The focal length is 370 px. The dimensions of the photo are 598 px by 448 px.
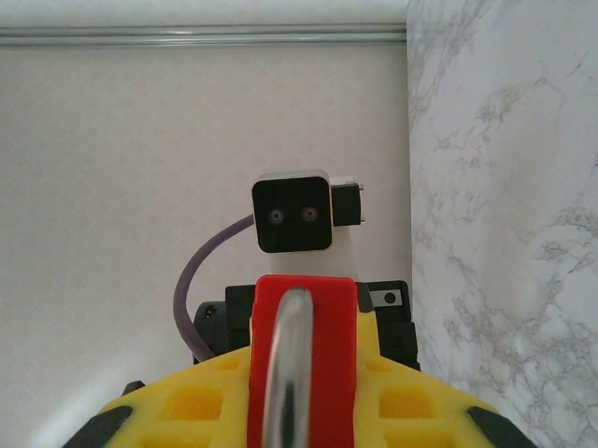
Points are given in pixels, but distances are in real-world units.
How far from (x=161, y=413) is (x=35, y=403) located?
95.8cm

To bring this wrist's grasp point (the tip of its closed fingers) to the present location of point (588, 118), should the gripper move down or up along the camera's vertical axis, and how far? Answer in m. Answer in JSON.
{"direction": "up", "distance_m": 0.111}

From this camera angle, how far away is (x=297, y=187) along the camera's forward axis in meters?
0.190

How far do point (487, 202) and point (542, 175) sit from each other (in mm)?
98

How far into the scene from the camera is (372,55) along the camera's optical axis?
2.637 ft

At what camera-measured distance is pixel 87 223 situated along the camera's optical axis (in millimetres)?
789

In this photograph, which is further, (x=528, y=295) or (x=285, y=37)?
(x=285, y=37)

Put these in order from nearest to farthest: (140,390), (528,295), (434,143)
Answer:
1. (140,390)
2. (528,295)
3. (434,143)

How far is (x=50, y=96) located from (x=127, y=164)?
23.8cm

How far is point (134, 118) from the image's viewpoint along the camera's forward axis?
804mm

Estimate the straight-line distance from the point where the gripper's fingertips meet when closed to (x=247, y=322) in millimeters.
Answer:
108

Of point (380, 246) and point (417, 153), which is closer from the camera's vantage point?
point (417, 153)

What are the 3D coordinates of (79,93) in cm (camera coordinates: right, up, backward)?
(-48.7, 29.7, -81.0)

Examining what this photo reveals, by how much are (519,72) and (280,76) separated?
564mm

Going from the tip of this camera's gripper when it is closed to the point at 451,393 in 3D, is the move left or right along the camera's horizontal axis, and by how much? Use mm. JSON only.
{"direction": "right", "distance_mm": 27}

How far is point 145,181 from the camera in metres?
0.793

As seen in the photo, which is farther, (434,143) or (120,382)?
(120,382)

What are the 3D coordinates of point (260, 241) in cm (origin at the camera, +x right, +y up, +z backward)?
(-2.1, -0.8, -19.9)

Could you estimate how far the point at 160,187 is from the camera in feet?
2.596

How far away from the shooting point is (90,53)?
81.5cm

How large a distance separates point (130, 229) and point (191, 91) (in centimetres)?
33.0

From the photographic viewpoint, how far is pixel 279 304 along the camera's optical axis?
68mm

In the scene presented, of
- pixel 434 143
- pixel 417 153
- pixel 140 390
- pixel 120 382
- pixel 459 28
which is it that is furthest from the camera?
pixel 120 382

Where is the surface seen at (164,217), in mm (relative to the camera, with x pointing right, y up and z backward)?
(-286, 20, -785)

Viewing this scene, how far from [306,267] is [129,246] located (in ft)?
2.235

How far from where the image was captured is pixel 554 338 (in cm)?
28.5

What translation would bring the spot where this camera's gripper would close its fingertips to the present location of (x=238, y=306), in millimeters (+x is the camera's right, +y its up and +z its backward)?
(-33, -7, -106)
